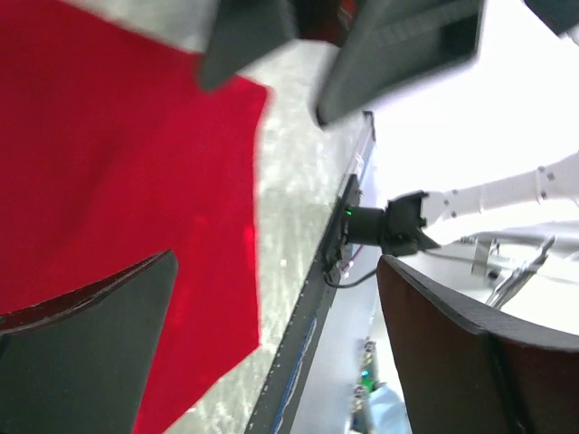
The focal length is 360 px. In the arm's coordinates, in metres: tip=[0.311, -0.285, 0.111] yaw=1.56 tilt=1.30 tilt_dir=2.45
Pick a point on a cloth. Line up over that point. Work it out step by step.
Cloth: at (128, 165)
Where the gripper would land: (116, 248)
Error right in the image ≈ 0.005 m
Error up in the image ≈ 0.045 m
Image right, in the arm's axes = (cos(yaw), sin(yaw)) = (cos(1.56), sin(1.56)) = (0.011, 1.000)
Image up, in the arm's axes = (-sin(yaw), cos(yaw)) = (-1.000, 0.011)
Move = error right · image right + error up · image up = 0.005 · (0.011, 1.000) + 0.045 · (-1.000, 0.011) = (-0.045, 0.005) m
New position = tip + move = (0.311, -0.285) + (-0.045, 0.005) = (0.266, -0.280) m
Distance to move = √((-0.045)² + 0.005²) = 0.045 m
Lined up to begin with (within 0.02 m)? 0.045 ≥ 0.02, so no
